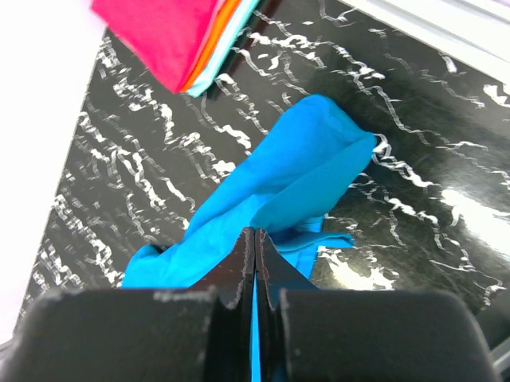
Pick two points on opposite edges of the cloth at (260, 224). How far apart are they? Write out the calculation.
True span ~ 17.7 cm
Opposite edges: (221, 183), (309, 275)
Apparent span = sqrt((309 - 221)**2 + (275 - 183)**2) = 127 px
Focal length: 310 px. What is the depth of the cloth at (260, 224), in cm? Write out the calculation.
Distance from the camera = focal length * true span / apparent span = 310 * 17.7 / 127 = 43.2 cm
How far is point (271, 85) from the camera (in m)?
0.412
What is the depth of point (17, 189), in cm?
62.6
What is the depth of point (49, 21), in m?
0.487
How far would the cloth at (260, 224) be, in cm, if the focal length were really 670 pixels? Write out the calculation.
Distance from the camera = focal length * true span / apparent span = 670 * 17.7 / 127 = 93.4 cm
